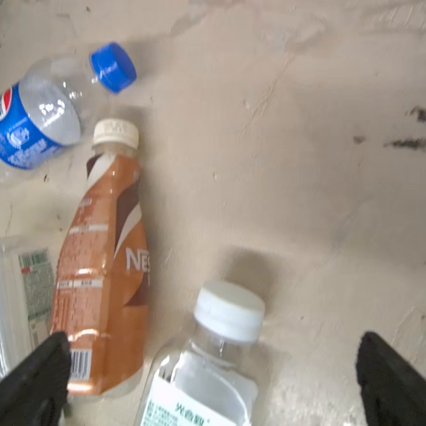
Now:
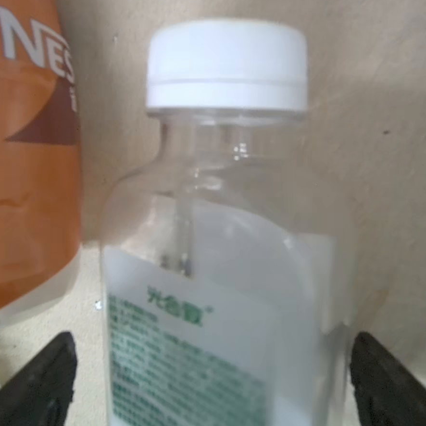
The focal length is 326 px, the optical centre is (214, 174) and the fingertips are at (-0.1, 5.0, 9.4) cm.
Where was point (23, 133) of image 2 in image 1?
[129, 302]
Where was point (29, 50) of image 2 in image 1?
[135, 263]
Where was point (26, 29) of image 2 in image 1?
[134, 254]
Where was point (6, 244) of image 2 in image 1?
[116, 357]
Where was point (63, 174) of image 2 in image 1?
[141, 320]
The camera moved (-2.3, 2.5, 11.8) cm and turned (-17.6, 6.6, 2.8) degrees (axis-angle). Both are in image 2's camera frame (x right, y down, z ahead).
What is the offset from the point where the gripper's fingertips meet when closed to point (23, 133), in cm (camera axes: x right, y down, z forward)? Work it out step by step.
Match in image 1: (129, 302)
Lens distortion: small
Without the rotation = (129, 302) rotated by (17.6, -6.6, -2.8) degrees = (99, 203)
Disparity in x = 99 − 23 = 76 px
Pixels from centre = 99 − 214 = -115 px
Depth = (focal length × move right − pixels from centre × move ahead) ÷ disparity = (326 × (-2.3) − (-115) × 11.8) ÷ 76 = (-749.8 − (-1357)) ÷ 76 = 607.2 ÷ 76 = 8.0 cm
Right of the camera = (x − centre x) × depth ÷ focal length = (23 − 214) × 8.0 ÷ 326 = -4.7 cm
Down from the camera = (y − centre y) × depth ÷ focal length = (133 − 174) × 8.0 ÷ 326 = -1.0 cm
From the fingertips = (right, down, depth) − fingertips = (-4.7, -1.0, 8.0) − (-0.1, 5.0, 9.4) = (-4.6, -6.0, -1.4) cm
If I closed now, would that point be between the fingertips? no
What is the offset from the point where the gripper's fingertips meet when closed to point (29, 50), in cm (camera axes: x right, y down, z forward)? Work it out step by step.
Match in image 1: (135, 263)
Lens distortion: small, but non-square pixels can throw off triangulation
Depth by eye ≈ 9.0 cm
Right of the camera ≈ -5.1 cm
Down from the camera ≈ -3.2 cm
From the fingertips = (right, down, depth) − fingertips = (-5.1, -3.2, 9.0) − (-0.1, 5.0, 9.4) = (-5.0, -8.2, -0.4) cm
If I closed now, would that point be between the fingertips? no
